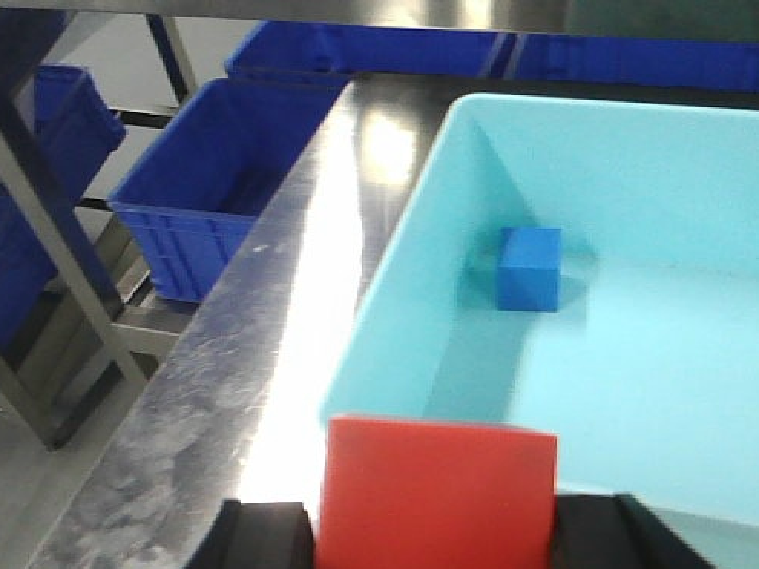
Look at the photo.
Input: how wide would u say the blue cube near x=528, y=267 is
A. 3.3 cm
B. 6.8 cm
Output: A.
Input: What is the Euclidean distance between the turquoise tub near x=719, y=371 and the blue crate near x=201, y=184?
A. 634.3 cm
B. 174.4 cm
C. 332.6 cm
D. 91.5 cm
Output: D.
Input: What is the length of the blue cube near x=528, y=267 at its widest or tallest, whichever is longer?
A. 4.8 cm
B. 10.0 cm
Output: A.
